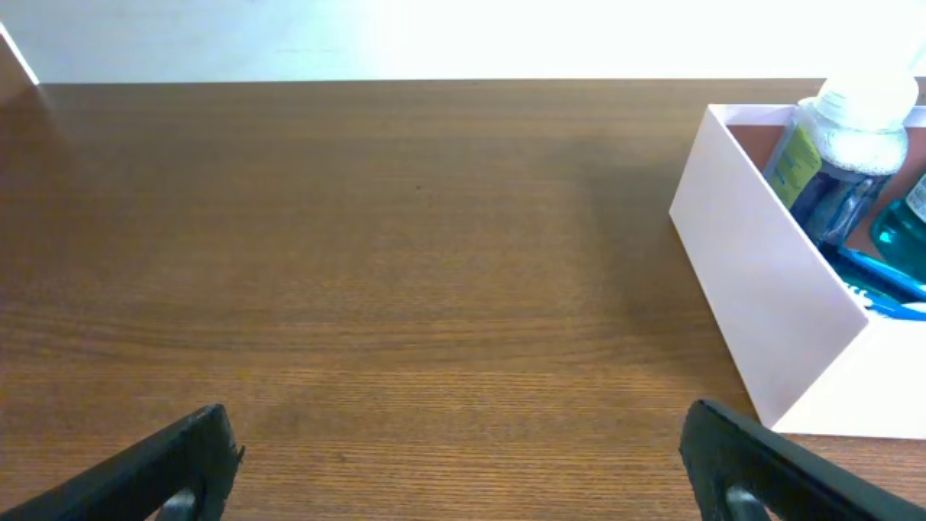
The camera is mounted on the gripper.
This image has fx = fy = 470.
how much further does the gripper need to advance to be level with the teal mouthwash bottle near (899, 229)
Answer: 23.7 cm
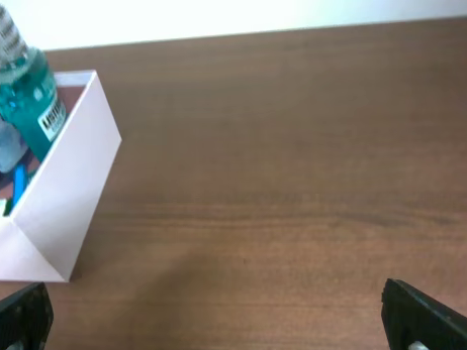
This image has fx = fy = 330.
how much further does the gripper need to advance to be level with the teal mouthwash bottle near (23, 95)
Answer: 19.8 cm
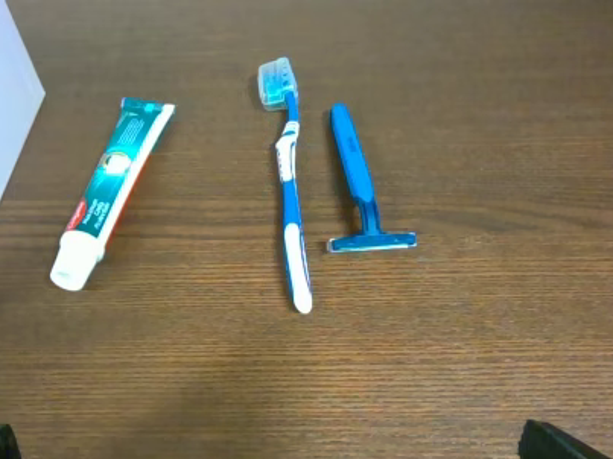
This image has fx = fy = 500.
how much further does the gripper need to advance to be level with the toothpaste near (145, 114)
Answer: 25.1 cm
